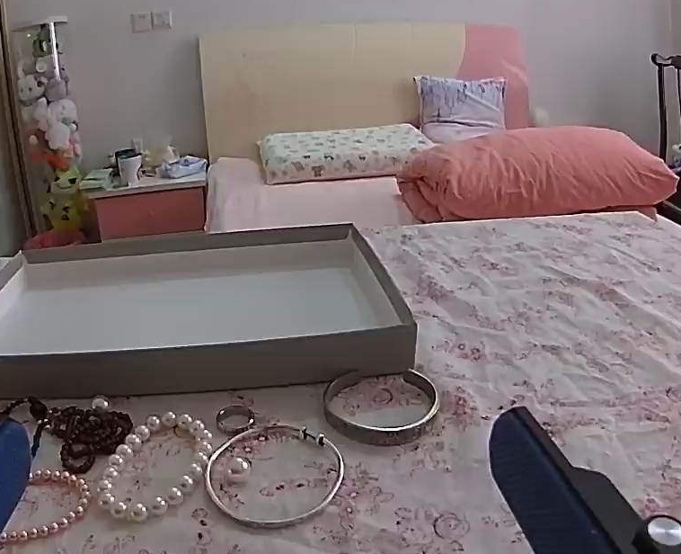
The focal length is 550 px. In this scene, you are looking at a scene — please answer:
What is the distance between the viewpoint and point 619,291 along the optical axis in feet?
1.46

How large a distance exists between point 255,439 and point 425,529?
0.11 m

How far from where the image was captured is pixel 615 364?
1.131 ft

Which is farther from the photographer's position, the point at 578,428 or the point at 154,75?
the point at 154,75

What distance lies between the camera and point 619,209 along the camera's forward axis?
1330mm

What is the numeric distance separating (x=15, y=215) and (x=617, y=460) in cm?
248.5

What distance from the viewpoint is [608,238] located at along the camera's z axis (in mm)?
574

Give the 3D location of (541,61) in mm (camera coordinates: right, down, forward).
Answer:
(1039, -1056, 2515)

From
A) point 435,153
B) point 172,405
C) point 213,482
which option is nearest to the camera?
point 213,482

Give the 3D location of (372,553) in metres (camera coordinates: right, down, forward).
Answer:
(0.017, 0.119, 0.220)

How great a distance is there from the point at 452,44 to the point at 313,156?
0.95 meters

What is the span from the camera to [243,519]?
9.19 inches

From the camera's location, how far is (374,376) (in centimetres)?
34.6

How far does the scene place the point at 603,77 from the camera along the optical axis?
102.79 inches

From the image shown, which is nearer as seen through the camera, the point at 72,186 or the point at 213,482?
the point at 213,482

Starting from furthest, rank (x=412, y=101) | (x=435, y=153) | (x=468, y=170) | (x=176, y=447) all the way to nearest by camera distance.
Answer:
(x=412, y=101) > (x=435, y=153) > (x=468, y=170) > (x=176, y=447)

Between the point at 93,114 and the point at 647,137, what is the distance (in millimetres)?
2944

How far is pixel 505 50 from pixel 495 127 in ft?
1.30

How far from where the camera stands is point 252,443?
290 mm

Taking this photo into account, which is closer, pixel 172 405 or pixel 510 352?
pixel 172 405

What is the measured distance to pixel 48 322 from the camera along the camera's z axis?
1.336 ft

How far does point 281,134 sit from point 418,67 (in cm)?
69.3

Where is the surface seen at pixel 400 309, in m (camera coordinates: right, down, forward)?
(0.040, 0.022, 0.372)
